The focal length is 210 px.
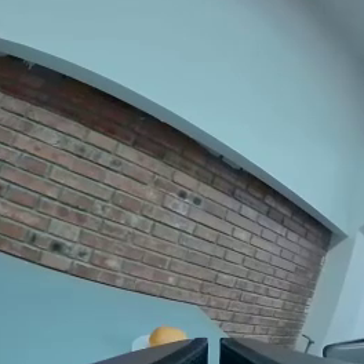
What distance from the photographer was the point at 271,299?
952mm

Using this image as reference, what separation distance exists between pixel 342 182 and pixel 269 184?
1.930 ft

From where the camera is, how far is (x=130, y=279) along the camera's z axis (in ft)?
2.407

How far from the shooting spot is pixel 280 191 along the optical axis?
96.0cm

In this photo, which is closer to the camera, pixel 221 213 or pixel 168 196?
pixel 168 196

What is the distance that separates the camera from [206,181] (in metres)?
0.909

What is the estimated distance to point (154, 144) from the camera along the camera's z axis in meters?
0.848

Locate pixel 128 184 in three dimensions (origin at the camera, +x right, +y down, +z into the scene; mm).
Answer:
(-199, 4, 792)

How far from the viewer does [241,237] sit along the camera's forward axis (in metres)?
0.937

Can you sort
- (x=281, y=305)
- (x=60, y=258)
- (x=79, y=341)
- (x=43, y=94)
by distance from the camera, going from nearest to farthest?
(x=79, y=341)
(x=60, y=258)
(x=43, y=94)
(x=281, y=305)

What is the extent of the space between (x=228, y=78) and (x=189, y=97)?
21.4 cm

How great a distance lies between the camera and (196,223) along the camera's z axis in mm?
865

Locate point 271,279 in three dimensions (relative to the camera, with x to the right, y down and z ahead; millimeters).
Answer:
(479, 510, 968)

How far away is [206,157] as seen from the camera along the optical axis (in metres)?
0.924

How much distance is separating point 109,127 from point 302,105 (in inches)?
37.09

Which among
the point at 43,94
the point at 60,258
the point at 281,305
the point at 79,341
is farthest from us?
the point at 281,305

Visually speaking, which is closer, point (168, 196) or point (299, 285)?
point (168, 196)

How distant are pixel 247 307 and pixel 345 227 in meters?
0.830

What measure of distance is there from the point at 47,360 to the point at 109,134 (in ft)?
2.361

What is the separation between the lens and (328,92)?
3.734ft

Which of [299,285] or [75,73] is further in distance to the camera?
[299,285]

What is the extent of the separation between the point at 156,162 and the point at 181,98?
253 mm

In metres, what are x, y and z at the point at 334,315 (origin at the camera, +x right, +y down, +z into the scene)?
(0.935, 0.772, 0.893)
